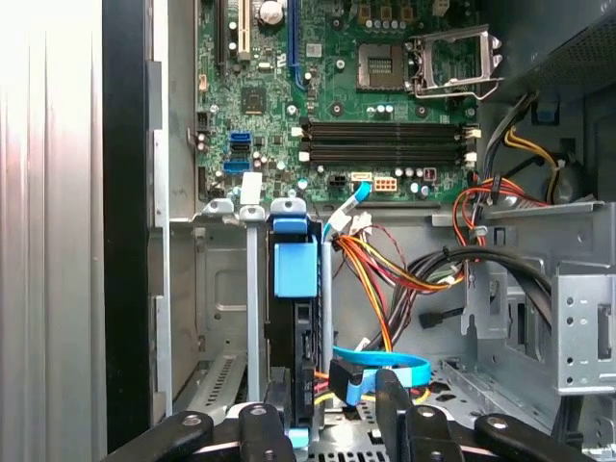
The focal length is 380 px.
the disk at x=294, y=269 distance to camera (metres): 0.185
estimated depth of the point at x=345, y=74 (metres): 0.325
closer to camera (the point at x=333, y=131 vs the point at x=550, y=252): point at x=550, y=252
